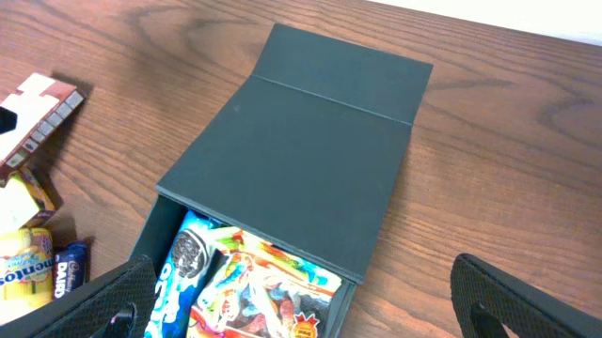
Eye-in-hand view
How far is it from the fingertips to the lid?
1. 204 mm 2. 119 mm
1
